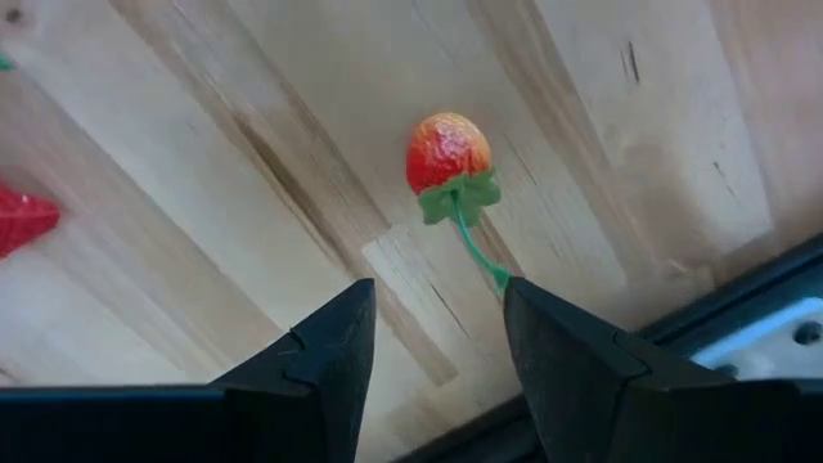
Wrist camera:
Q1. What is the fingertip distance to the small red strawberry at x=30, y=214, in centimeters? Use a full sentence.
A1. The straight-line distance between the gripper tips and the small red strawberry at x=30, y=214 is 12.6cm.

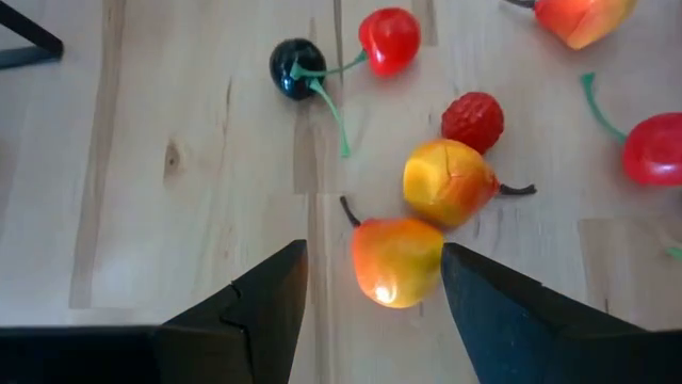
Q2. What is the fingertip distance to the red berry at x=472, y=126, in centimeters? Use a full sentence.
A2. The straight-line distance between the gripper tips and the red berry at x=472, y=126 is 5.9cm.

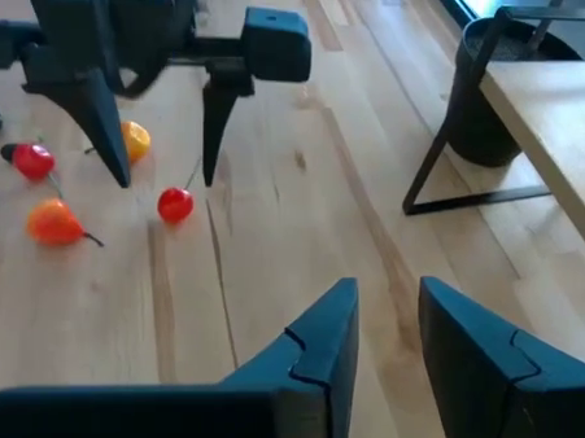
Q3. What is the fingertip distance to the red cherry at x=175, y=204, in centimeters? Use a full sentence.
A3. The straight-line distance between the gripper tips and the red cherry at x=175, y=204 is 24.1cm.

